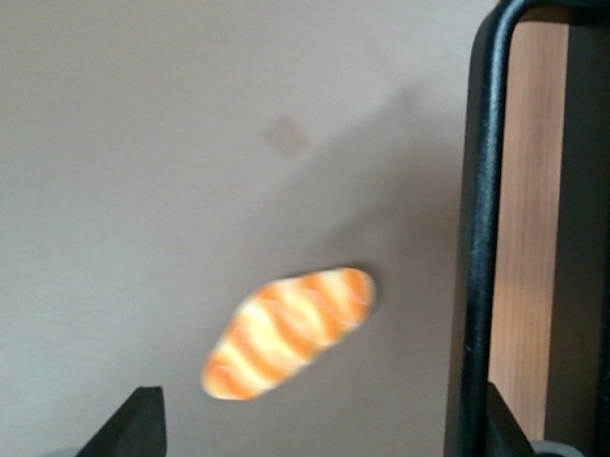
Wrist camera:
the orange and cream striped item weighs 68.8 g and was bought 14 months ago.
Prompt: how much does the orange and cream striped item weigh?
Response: 68.8 g

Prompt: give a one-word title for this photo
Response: bread

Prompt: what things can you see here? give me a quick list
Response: striped bread-like toy, black-framed object with wood-look panel, dark gripper tips

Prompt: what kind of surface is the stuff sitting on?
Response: it's on a plain, smooth-looking grey surface.

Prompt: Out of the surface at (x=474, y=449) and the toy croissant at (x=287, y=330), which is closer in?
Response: surface at (x=474, y=449)

